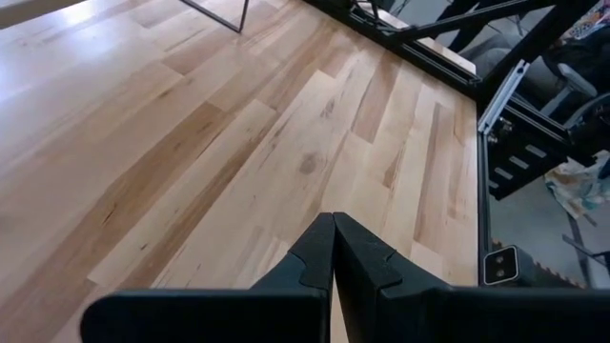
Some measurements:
Quick one: depth of pixel 22,246?
[a] 23.4cm
[b] 44.5cm
[c] 12.3cm
[d] 84.5cm

a

Camera distance of pixel 218,71?
[a] 22.3cm
[b] 42.5cm
[c] 11.7cm
[d] 6.2cm

b

quick q: pixel 484,83 farther from cam than pixel 207,247?
[a] No
[b] Yes

b

How far does the camera sit from pixel 236,76?
[a] 81.3cm
[b] 43.4cm

b

